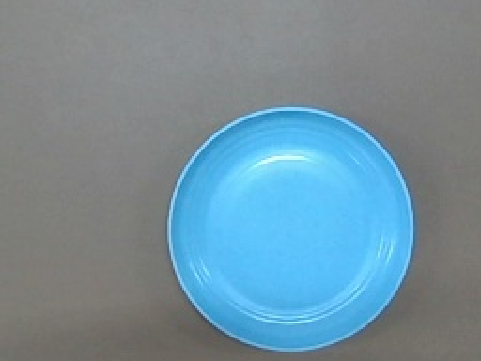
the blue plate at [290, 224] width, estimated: 7.8 in.
